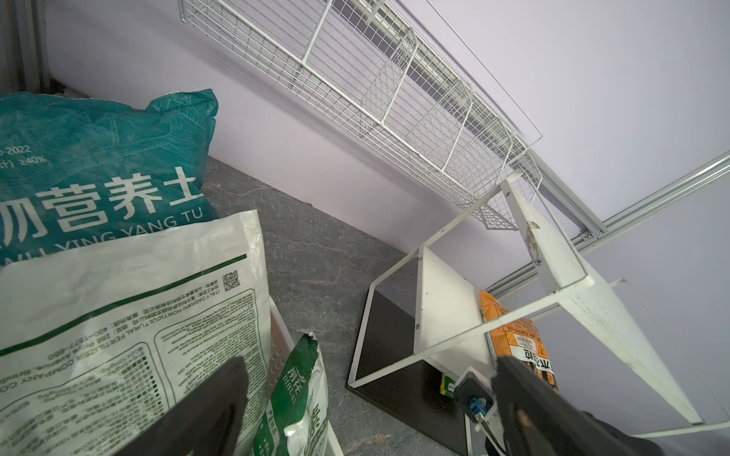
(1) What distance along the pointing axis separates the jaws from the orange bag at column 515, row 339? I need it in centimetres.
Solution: 22.3
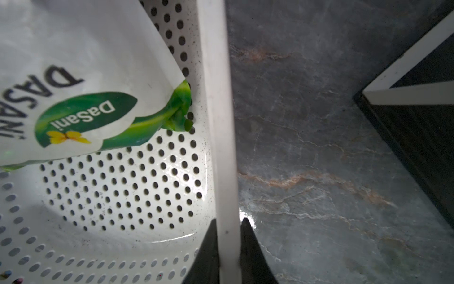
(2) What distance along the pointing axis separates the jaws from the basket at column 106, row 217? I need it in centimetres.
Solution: 5.4
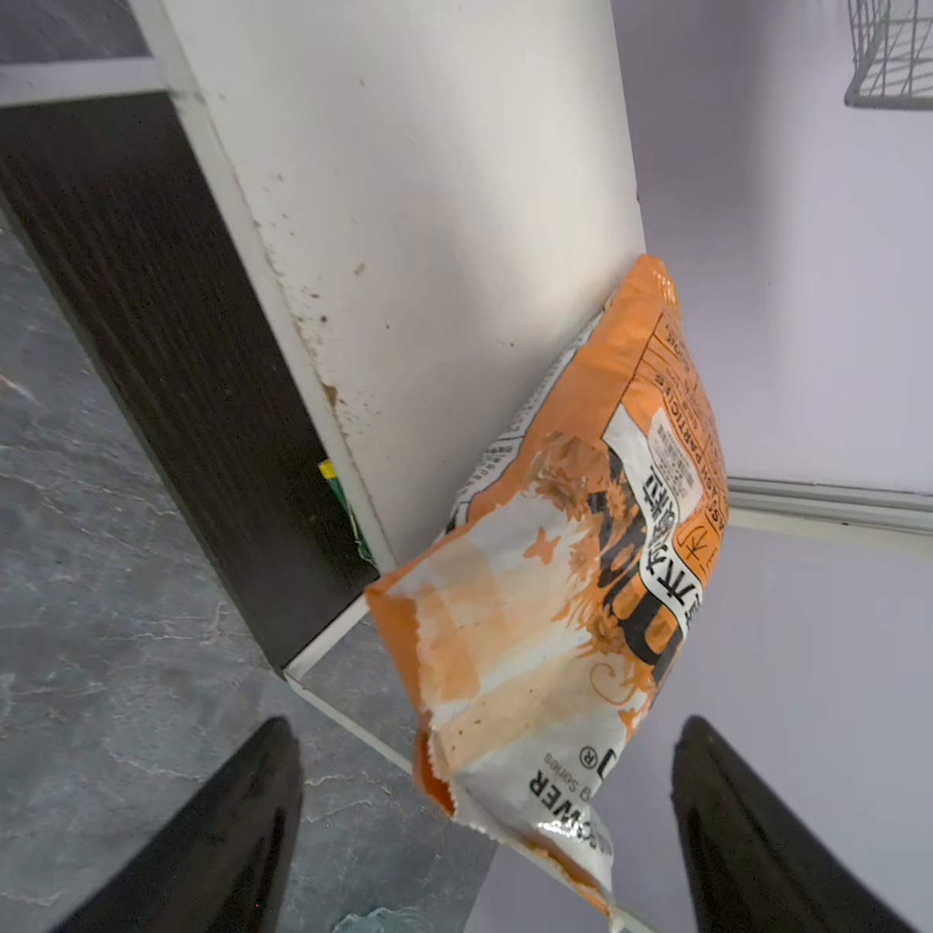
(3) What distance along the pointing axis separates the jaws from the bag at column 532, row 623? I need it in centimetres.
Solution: 4.2
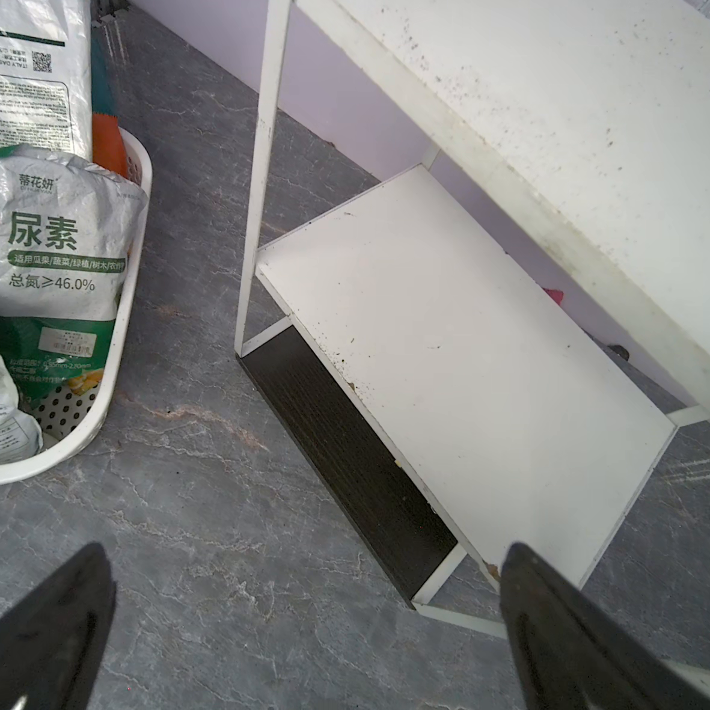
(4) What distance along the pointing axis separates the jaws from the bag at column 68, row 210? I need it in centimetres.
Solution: 24.4
